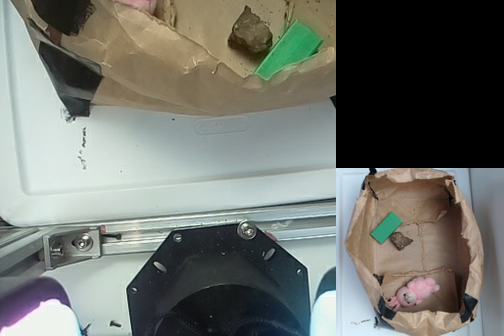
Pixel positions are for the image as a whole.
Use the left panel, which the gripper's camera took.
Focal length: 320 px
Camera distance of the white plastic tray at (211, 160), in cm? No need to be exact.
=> around 28 centimetres
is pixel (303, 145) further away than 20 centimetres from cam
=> yes
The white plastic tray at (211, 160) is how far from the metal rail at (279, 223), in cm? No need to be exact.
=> around 8 centimetres
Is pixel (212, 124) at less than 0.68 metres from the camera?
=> yes
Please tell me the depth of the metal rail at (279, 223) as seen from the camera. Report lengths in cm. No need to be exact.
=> around 28 centimetres
